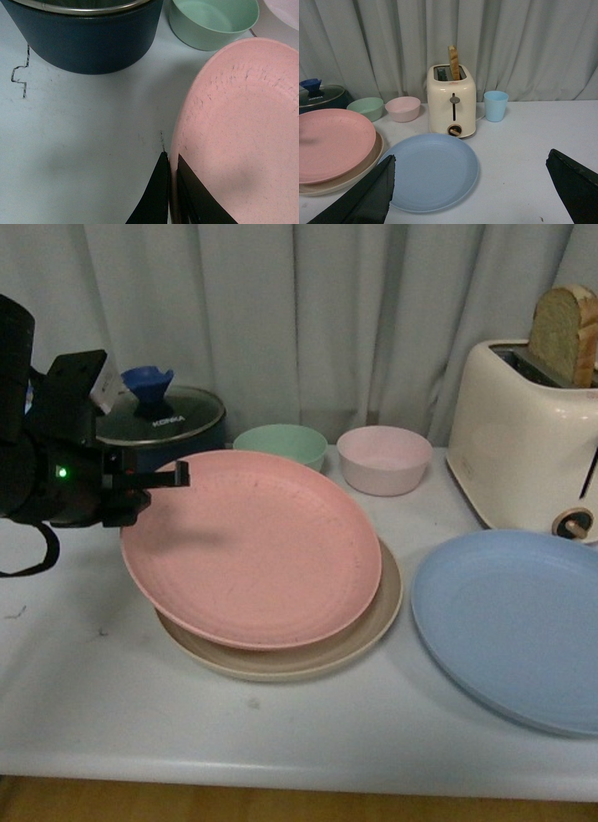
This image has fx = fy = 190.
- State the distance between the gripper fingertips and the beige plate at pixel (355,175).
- The beige plate at pixel (355,175) is 38.8 cm away.
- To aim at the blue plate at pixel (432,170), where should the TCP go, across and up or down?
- Go 4.6 cm to the left and 25.5 cm down.
